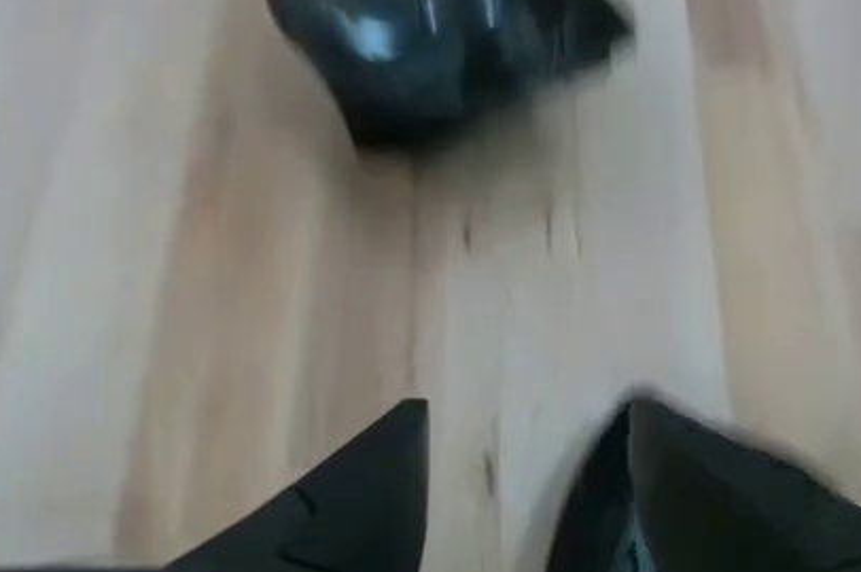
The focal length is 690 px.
Find the left/right offset of the deep black mini shaped plate located at x=437, y=20 relative to the tips of the gripper. Use a full sentence.
Laterally, the deep black mini shaped plate located at x=437, y=20 lies away from the gripper tips by 19 millimeters left.

How far must I push the gripper forward so the fingertips line up with the deep black mini shaped plate located at x=437, y=20? Use a full sentence.
The fingertips would draw level with the deep black mini shaped plate located at x=437, y=20 after a forward move of 125 millimeters.

Up or down in my own frame, to aim at the deep black mini shaped plate located at x=437, y=20? Use a full sentence.
To point right at the deep black mini shaped plate located at x=437, y=20, the image-frame shift for the gripper is up.

